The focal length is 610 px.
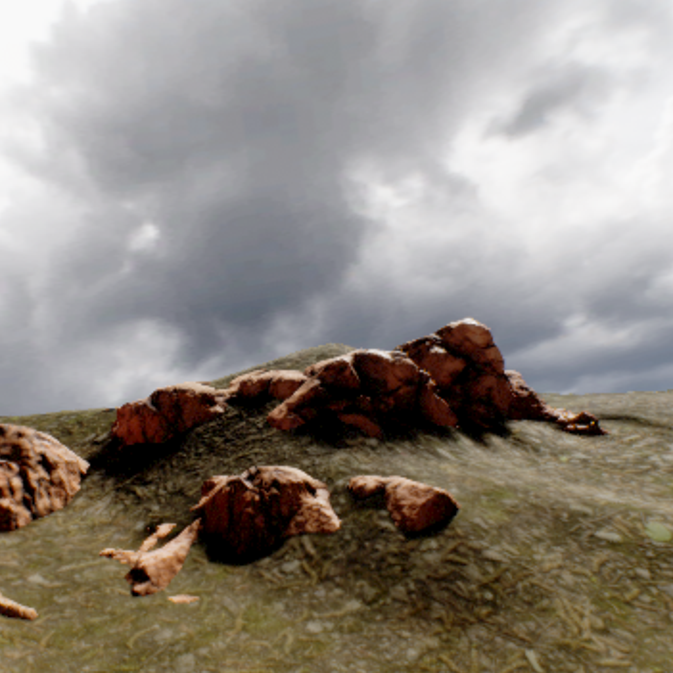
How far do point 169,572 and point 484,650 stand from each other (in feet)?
43.5

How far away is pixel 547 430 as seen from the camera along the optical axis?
149 ft

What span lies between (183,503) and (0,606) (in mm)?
11698

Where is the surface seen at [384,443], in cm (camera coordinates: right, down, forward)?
(248, 615, 3467)

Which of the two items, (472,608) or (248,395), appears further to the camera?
(248,395)

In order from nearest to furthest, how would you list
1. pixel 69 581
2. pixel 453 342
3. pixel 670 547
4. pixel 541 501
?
pixel 69 581
pixel 670 547
pixel 541 501
pixel 453 342

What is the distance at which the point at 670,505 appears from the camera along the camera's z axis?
108ft

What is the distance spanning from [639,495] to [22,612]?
30359 mm

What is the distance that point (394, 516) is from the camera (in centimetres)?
2775

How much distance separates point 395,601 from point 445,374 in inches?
961

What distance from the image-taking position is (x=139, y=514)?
1266 inches

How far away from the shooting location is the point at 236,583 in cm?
2518

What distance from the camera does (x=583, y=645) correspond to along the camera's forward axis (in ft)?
69.6

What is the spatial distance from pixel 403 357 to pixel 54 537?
22.6 meters

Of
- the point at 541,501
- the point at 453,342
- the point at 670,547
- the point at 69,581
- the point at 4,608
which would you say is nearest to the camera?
the point at 4,608

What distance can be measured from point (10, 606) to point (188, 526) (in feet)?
31.0

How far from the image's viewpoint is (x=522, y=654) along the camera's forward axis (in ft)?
67.6

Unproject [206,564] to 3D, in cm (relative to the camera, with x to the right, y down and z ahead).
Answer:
(-595, 1034, 2686)

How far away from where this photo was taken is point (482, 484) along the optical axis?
3117 cm

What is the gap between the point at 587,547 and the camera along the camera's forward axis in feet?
87.5

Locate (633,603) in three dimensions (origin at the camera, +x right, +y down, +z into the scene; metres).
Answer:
(10.70, 9.86, 23.62)

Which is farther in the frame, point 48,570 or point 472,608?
point 48,570

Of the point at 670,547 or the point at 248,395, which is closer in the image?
the point at 670,547
